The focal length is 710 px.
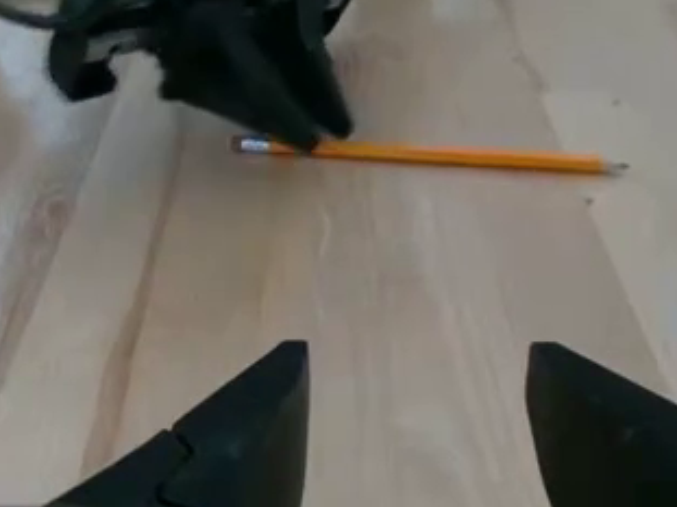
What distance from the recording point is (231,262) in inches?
11.71

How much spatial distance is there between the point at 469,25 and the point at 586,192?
0.565ft

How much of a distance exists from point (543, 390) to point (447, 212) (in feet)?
0.71

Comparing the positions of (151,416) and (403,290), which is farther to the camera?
(403,290)

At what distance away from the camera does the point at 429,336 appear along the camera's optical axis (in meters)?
0.26

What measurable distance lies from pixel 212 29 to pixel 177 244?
9.7cm

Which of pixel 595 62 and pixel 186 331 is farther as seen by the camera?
pixel 595 62

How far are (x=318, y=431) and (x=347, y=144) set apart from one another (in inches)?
6.28

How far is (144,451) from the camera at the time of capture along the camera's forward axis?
70mm

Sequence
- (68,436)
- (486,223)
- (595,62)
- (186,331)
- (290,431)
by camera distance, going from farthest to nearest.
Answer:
(595,62), (486,223), (186,331), (68,436), (290,431)

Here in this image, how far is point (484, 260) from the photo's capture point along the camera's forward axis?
0.936 feet

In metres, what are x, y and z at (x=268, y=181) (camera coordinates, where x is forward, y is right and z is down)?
(0.336, -0.033, -0.034)

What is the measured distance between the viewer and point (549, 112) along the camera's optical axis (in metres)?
0.36

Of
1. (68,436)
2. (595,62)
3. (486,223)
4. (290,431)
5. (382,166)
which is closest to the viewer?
(290,431)

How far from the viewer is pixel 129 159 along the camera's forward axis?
358 millimetres

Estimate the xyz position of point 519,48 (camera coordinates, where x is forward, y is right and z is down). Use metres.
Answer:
(0.410, 0.106, -0.120)

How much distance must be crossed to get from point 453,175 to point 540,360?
234 mm

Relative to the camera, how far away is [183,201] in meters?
0.33

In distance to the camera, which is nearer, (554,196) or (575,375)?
(575,375)

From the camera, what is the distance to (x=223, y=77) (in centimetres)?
32.8

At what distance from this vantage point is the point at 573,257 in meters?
0.28

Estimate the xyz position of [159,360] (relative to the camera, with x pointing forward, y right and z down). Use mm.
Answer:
(262, -66, 39)

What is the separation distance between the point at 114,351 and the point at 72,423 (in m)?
0.03
